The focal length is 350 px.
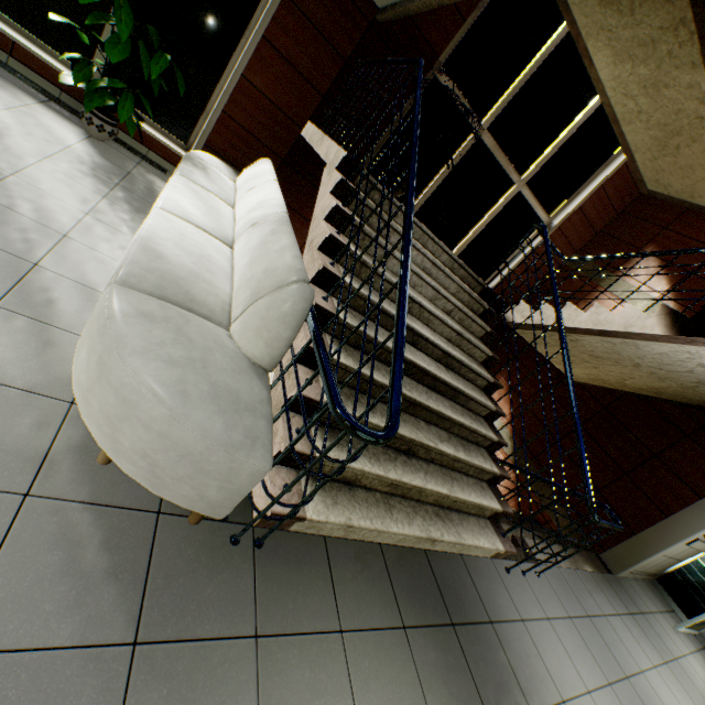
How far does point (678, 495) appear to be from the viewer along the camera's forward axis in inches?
199

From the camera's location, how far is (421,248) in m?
3.71

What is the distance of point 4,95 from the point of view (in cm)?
350

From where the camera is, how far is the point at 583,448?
10.4ft

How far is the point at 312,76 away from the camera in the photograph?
15.6 feet

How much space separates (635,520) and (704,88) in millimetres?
5825

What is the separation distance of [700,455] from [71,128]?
913cm

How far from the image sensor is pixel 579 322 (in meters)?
4.37

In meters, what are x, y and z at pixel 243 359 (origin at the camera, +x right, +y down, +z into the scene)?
(-0.58, 0.04, 1.88)

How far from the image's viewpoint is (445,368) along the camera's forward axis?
3.65m

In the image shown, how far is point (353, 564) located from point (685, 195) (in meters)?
8.17

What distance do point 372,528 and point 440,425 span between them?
132 cm

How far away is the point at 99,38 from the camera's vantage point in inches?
149

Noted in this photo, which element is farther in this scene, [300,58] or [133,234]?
[300,58]

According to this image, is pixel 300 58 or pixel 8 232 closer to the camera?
pixel 8 232

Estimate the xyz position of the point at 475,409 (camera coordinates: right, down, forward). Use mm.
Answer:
(1322, 611, 3795)

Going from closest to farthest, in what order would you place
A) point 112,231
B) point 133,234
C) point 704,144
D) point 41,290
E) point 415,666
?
point 415,666
point 41,290
point 112,231
point 133,234
point 704,144

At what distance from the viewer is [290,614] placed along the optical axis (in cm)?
173

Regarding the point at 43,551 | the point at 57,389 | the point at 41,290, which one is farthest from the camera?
the point at 41,290

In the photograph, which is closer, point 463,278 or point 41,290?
point 41,290

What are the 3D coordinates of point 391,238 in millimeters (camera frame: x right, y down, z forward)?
(399, -1164, 3598)

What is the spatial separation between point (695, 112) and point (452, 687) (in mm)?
6973

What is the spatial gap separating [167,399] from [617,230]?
893 centimetres
